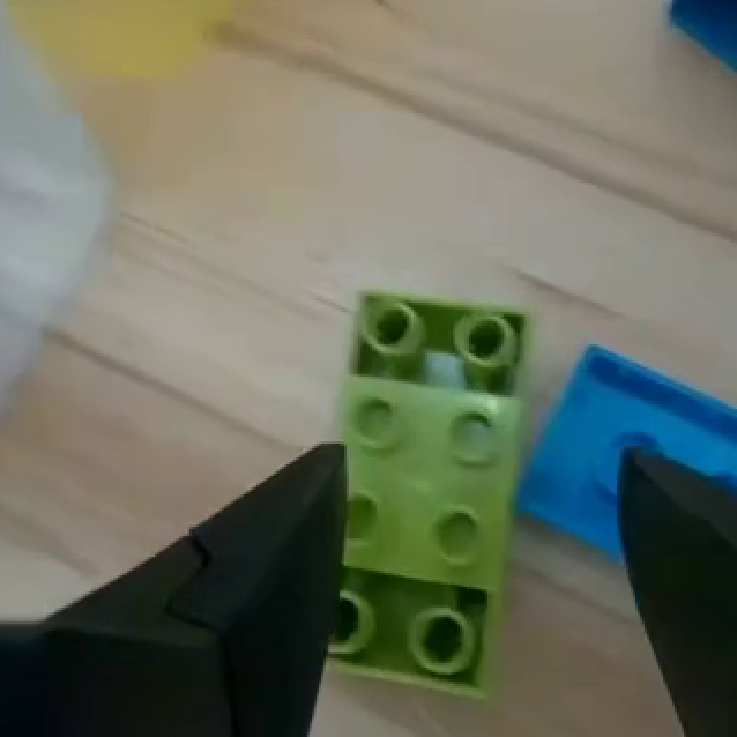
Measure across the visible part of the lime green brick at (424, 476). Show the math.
Physical span ≈ 6.1 cm
Edge pixels: (399, 680), (447, 302)
Span in pixels = √((447 - 399)² + (680 - 302)²) = 381 px
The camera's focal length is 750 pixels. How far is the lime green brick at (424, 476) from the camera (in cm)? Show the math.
Depth = focal length × physical span / span in pixels = 750 × 6.1 / 381 = 12.0 cm
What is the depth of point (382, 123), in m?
0.166
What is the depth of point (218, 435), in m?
0.150
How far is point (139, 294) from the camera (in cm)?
16.0
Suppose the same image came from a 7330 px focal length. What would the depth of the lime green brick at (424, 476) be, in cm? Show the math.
Depth = focal length × physical span / span in pixels = 7330 × 6.1 / 381 = 117.4 cm
